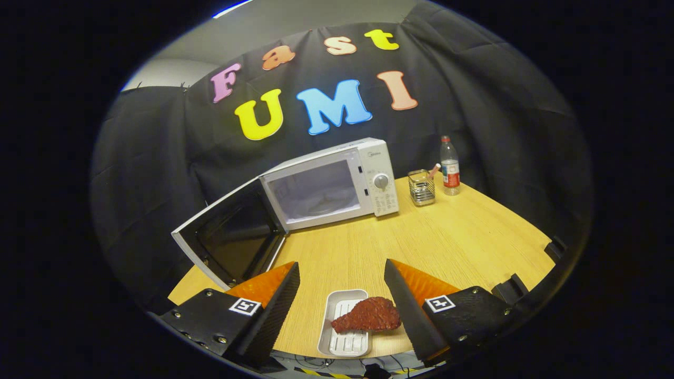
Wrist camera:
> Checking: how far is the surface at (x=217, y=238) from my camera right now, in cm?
~26.5 cm
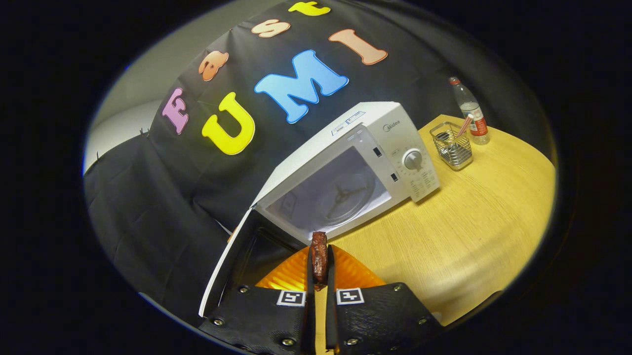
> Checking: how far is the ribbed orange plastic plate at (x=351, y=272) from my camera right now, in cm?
~9.1 cm
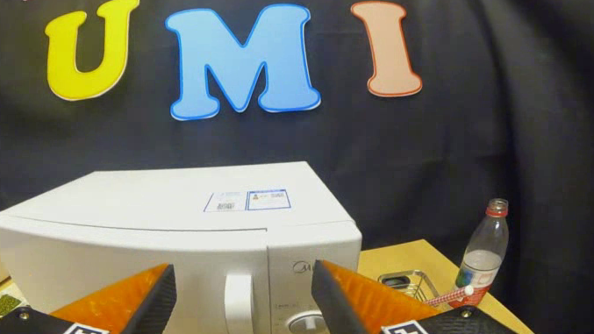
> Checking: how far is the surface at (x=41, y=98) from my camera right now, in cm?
~52.0 cm
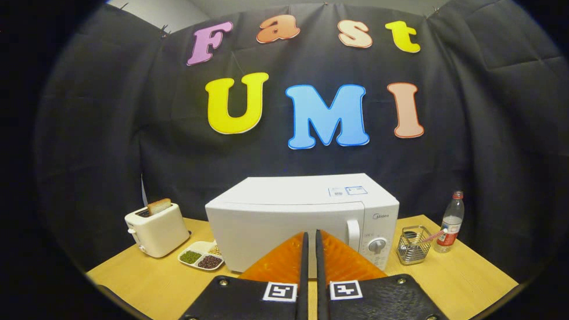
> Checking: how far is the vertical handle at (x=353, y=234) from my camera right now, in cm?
~29.5 cm
